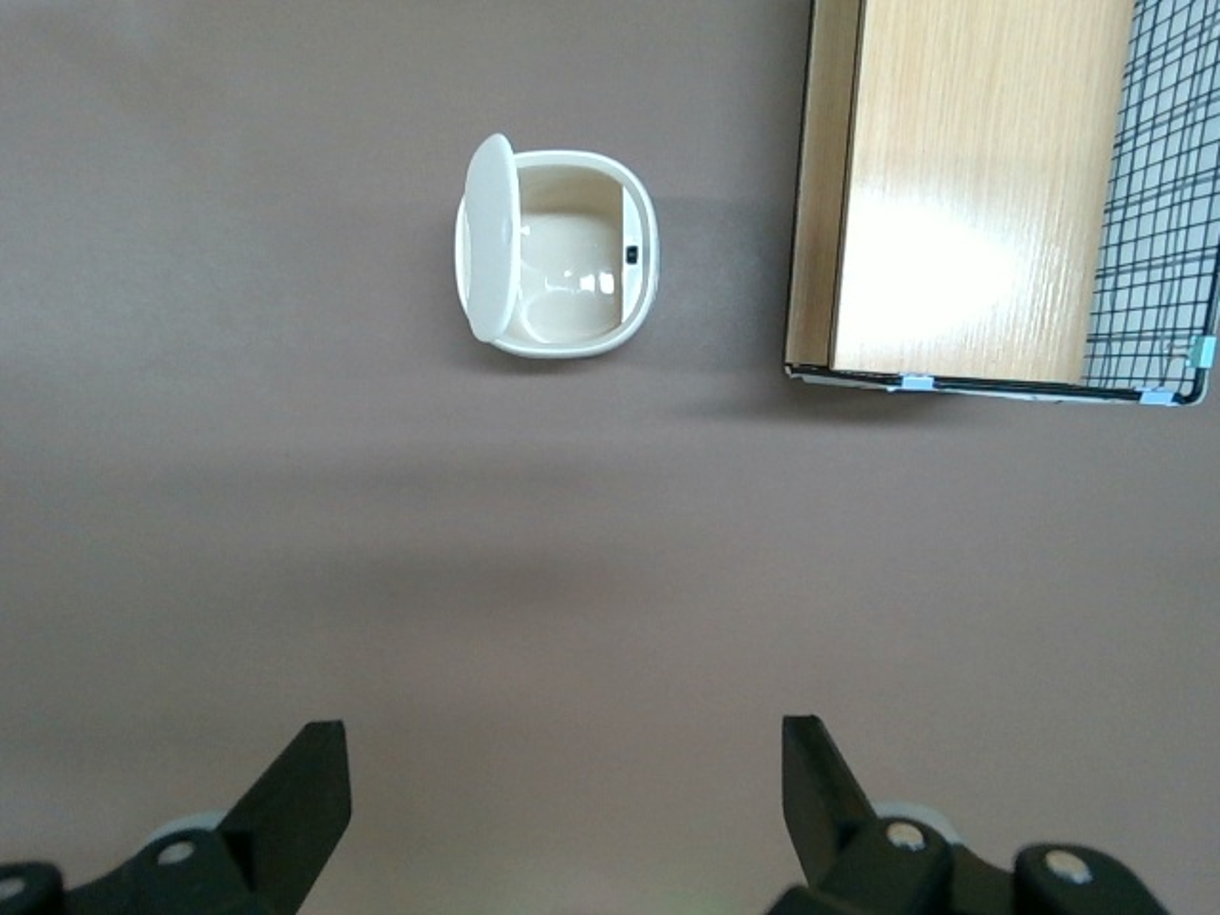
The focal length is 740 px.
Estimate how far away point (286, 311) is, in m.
0.62
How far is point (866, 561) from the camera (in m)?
0.64
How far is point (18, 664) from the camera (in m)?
0.67
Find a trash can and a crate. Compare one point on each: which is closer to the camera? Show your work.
Trash can: pixel (559, 256), depth ≈ 60.0 cm
Crate: pixel (980, 193), depth ≈ 43.6 cm
Depths: 43.6 < 60.0
Answer: crate
